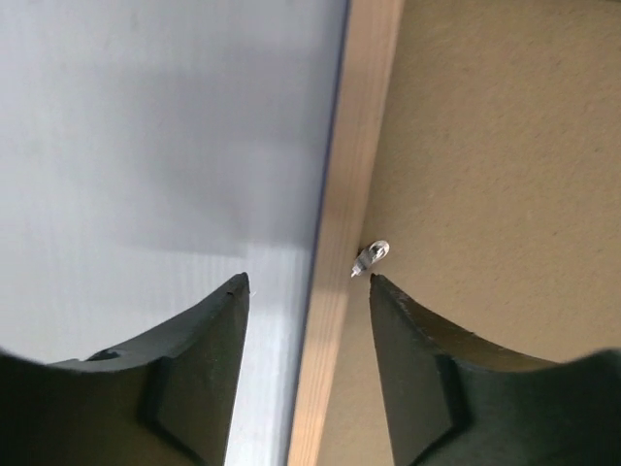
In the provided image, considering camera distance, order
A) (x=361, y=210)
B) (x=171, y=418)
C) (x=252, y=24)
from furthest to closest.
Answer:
1. (x=361, y=210)
2. (x=252, y=24)
3. (x=171, y=418)

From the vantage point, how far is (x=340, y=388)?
20.4 cm

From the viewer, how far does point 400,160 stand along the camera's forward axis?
5.77 inches

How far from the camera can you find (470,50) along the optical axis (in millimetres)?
129

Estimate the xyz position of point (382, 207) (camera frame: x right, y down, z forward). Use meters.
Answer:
(0.028, -0.013, 0.155)

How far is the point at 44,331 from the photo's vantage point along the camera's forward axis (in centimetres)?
18.4

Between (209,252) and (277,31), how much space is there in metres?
0.090

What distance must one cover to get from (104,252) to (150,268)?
0.020 meters

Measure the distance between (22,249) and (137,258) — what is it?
1.94 inches

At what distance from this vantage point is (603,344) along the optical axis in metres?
0.189

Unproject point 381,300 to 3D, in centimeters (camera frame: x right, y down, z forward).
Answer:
(2.4, 2.1, 13.0)

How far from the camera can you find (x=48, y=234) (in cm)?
15.9

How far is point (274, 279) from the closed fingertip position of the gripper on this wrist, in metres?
0.025

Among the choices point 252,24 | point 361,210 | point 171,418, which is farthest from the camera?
point 361,210

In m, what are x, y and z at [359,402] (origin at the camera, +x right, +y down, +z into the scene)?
(0.026, 0.090, 0.208)

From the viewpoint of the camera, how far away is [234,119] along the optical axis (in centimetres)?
13.8

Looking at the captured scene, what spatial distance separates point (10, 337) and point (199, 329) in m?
0.157

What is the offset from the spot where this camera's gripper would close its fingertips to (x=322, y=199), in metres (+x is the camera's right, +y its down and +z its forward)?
(0.006, -0.033, 0.002)

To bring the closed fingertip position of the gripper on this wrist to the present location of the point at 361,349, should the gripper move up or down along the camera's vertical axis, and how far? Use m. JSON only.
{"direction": "down", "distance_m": 0.038}

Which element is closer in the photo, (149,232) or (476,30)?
(476,30)

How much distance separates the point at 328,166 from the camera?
0.476ft

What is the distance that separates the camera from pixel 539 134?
0.142 meters

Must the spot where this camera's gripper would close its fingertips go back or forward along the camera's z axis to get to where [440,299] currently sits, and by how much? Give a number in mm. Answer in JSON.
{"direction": "forward", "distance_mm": 27}

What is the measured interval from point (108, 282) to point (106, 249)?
1.7 cm

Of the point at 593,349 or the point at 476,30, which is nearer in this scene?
the point at 476,30

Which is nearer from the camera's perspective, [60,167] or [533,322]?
[60,167]

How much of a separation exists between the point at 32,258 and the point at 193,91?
0.105m
